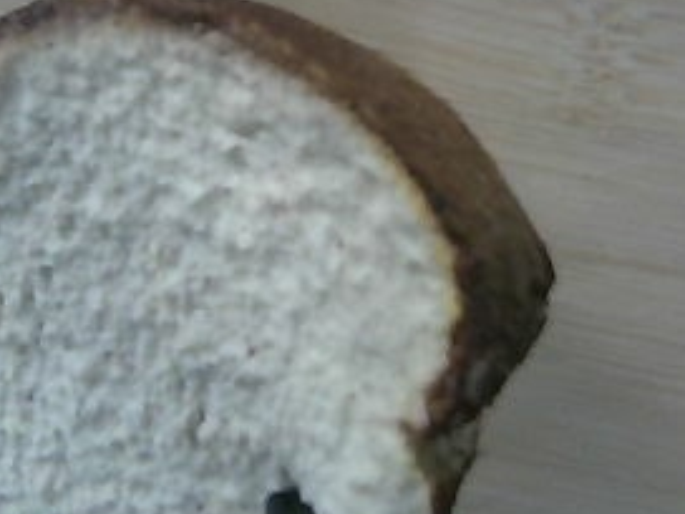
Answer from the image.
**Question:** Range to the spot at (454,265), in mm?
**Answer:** 131 millimeters

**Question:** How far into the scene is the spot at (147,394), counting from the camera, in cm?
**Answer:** 16.2 centimeters

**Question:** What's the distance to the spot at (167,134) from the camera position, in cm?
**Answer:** 14.7 centimeters

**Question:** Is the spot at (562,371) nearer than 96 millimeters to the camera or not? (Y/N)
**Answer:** N

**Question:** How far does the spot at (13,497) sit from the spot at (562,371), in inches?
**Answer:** 3.4 inches

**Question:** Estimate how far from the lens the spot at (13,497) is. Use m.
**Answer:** 0.176 meters

